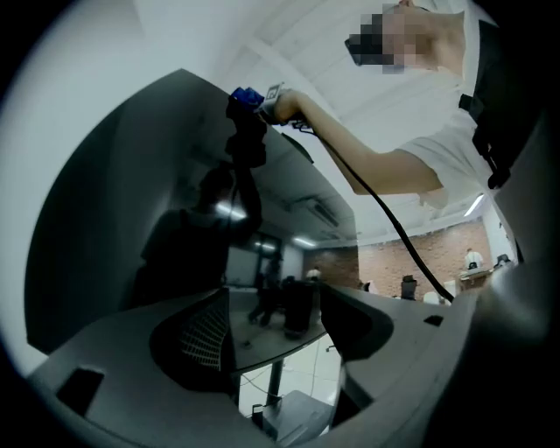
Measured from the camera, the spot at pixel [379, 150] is 155.0 centimetres away.
